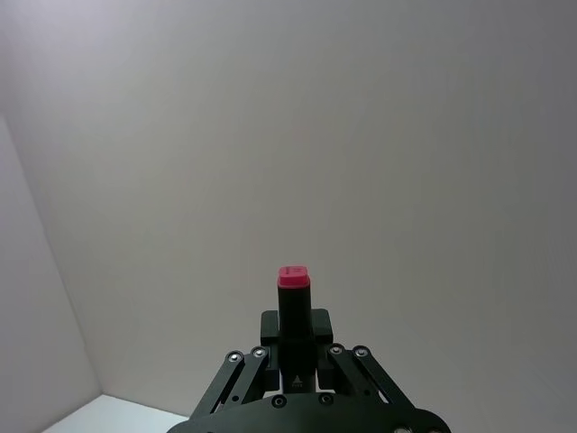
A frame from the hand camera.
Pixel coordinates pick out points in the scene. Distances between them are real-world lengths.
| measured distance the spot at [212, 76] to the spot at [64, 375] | 70cm |
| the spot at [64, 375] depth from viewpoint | 73cm |
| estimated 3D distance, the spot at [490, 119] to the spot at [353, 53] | 12cm |
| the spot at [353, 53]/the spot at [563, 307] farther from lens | the spot at [353, 53] |
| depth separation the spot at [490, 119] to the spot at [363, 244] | 9cm |
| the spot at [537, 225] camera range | 25cm |
